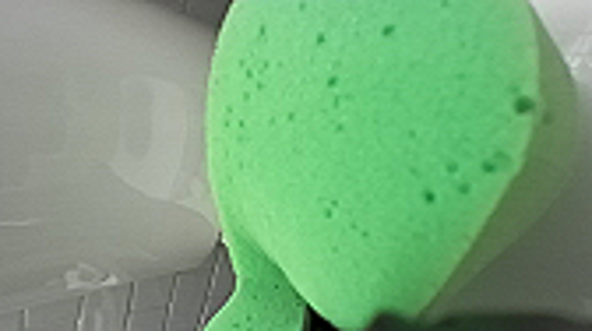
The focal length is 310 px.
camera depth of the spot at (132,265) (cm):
39.1
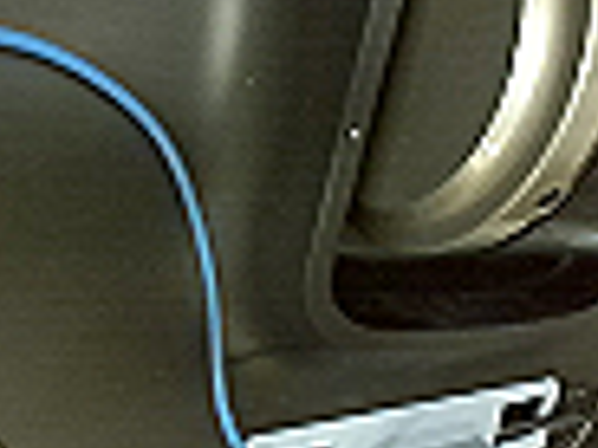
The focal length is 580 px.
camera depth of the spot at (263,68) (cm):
19.1
